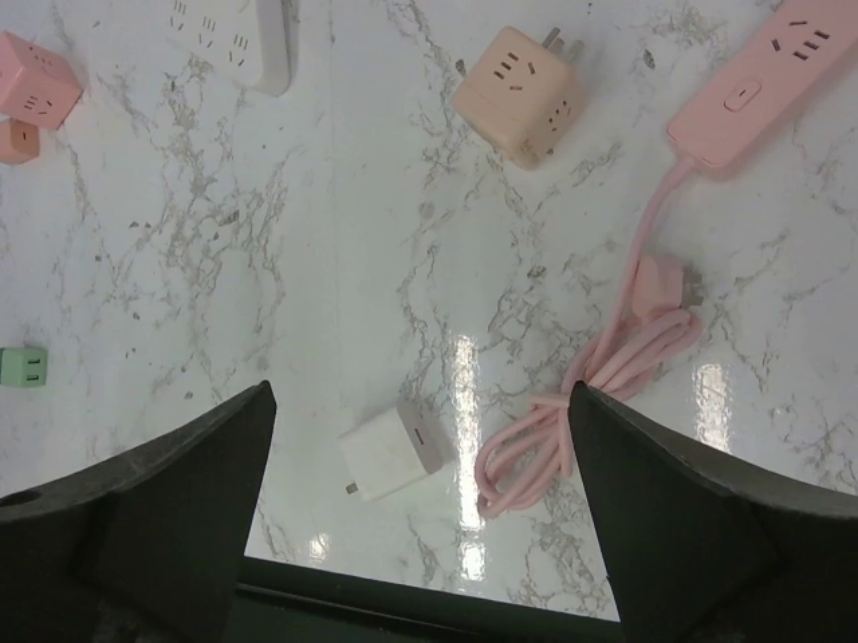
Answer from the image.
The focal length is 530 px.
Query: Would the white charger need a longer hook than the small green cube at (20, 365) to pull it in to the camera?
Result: no
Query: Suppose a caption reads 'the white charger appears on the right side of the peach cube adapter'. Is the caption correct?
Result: no
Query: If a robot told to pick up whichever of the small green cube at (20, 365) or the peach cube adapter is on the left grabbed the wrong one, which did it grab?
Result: the peach cube adapter
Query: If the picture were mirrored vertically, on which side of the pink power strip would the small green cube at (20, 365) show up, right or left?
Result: left
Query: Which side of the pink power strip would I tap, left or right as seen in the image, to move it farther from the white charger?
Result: left
